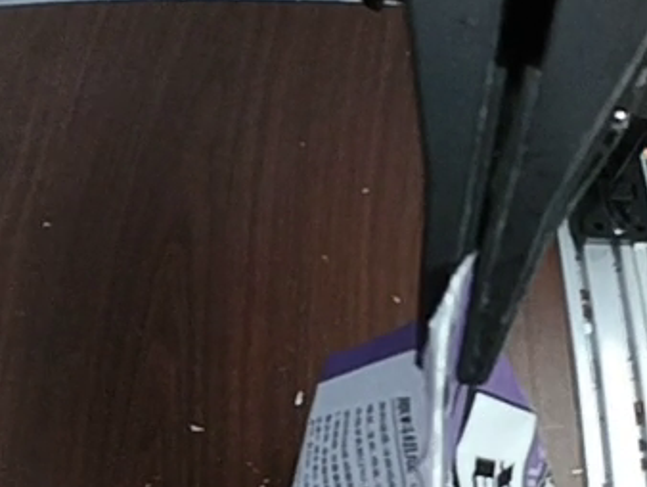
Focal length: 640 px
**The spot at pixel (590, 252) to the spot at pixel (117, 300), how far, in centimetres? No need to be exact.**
34 cm

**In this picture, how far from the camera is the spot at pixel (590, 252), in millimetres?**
447 mm

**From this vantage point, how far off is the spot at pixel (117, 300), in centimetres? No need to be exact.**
44 cm

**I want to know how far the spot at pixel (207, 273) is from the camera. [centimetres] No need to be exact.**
45 cm

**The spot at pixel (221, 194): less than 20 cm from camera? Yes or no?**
no

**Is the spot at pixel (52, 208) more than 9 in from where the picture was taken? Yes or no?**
yes

